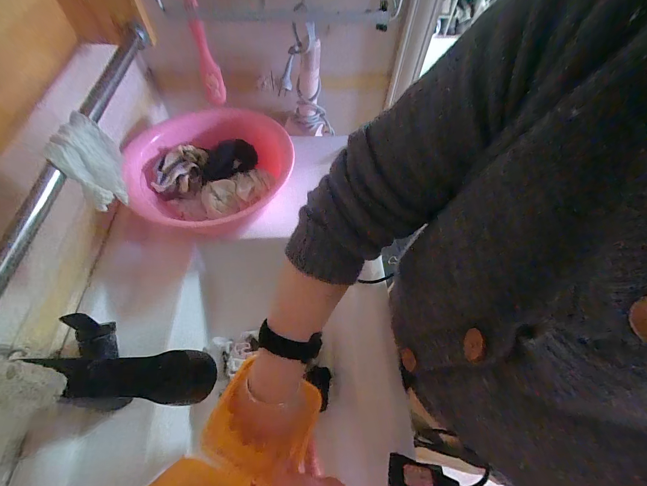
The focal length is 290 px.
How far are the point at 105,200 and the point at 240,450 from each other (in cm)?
34.0

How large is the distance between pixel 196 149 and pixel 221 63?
0.229 metres

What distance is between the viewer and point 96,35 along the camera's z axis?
40.0 cm

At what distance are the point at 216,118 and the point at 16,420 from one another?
503 mm

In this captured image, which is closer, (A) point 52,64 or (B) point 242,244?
(A) point 52,64

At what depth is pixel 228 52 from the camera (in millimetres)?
586

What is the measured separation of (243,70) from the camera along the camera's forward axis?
659 mm

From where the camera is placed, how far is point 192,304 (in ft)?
1.722

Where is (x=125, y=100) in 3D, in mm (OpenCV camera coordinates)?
(-361, -259, 527)

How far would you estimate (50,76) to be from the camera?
1.199 ft

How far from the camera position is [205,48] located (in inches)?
19.75

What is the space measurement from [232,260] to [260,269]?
5.6cm

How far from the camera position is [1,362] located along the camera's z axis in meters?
0.200

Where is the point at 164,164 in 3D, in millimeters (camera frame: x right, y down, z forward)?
(-294, -145, 536)

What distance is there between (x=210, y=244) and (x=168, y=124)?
25.8cm

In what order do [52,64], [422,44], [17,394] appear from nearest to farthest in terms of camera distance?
[17,394] < [52,64] < [422,44]

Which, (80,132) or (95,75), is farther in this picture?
(95,75)

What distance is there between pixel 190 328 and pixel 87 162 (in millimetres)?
324

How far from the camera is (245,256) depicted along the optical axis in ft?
1.802

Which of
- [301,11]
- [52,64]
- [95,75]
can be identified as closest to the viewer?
[52,64]

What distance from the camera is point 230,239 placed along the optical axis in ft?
1.745

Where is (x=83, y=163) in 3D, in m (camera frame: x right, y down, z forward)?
(-0.241, -0.080, 0.291)

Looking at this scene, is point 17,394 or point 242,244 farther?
point 242,244
